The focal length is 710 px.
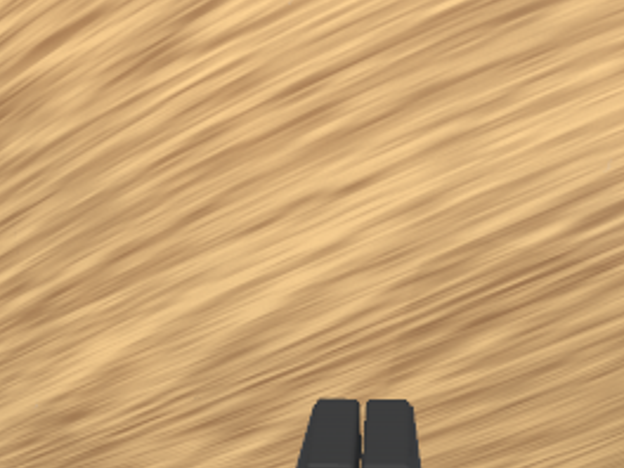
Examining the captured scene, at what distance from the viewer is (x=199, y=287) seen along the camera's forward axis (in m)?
0.205

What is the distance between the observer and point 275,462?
9.11 inches

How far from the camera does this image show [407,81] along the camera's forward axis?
173 mm

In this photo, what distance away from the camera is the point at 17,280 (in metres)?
0.212

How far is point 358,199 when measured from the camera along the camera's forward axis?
18.8 cm

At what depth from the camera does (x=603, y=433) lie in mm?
212

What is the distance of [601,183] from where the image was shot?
0.581ft
